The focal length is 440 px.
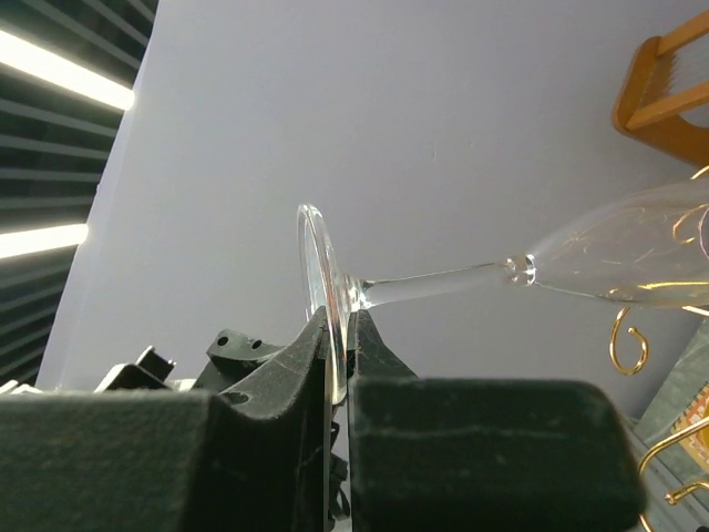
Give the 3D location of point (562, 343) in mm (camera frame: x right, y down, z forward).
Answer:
(304, 122, 661)

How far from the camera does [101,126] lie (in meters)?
2.53

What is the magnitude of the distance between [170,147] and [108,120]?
240.9cm

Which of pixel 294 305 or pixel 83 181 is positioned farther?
pixel 83 181

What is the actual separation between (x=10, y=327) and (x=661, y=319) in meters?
3.01

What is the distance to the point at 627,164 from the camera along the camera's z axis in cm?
59.5

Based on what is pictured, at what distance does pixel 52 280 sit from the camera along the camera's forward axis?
8.593 ft

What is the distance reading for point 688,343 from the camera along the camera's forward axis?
0.65 m

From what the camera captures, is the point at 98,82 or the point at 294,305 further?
the point at 98,82

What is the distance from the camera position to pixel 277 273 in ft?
2.13

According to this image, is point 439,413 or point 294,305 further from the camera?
point 294,305

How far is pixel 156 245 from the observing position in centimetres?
64.9

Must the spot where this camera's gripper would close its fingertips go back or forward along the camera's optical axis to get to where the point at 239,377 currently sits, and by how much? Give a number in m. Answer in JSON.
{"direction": "forward", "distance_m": 0.131}

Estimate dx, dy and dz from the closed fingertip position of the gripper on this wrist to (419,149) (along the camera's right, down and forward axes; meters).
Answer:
(0.081, -0.174, 0.451)

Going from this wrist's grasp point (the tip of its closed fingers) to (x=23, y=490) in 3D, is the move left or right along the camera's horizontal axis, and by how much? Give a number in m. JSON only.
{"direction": "left", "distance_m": 0.020}

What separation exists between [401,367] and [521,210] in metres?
0.57

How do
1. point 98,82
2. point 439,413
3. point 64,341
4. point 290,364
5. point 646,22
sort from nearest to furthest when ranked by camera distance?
point 439,413 < point 290,364 < point 646,22 < point 64,341 < point 98,82

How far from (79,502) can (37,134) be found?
267.7 cm

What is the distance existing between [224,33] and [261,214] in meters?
0.24

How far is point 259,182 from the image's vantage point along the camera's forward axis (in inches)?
24.42

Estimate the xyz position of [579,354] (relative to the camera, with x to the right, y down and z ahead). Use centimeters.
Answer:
(33.3, 14.0, 66.5)

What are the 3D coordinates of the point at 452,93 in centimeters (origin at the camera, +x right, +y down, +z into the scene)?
(12.0, -22.7, 58.2)

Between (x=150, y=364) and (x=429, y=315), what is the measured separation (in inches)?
17.19

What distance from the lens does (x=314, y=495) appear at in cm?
6.9

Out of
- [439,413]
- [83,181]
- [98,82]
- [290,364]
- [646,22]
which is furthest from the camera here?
[83,181]

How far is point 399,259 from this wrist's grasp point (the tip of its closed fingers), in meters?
0.49

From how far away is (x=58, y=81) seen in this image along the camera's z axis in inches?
80.61
